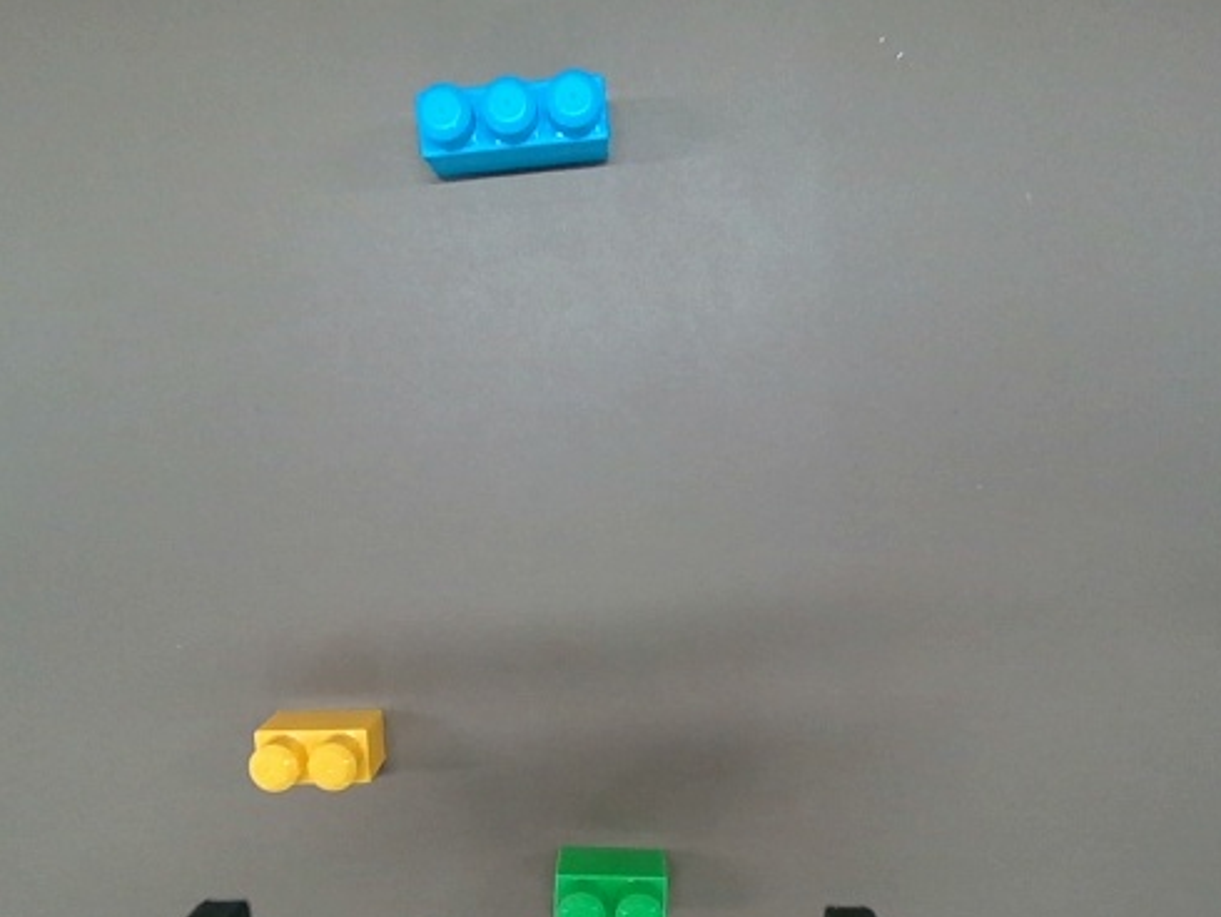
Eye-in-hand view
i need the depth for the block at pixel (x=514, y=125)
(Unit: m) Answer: Roughly 0.469 m from the viewpoint.
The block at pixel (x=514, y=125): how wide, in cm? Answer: I'd estimate 4.7 cm.
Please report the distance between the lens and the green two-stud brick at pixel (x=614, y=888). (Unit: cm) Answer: Roughly 53.4 cm.
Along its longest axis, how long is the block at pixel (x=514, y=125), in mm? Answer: 91 mm end to end.
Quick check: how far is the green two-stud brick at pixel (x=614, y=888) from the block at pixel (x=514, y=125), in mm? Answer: About 402 mm apart.
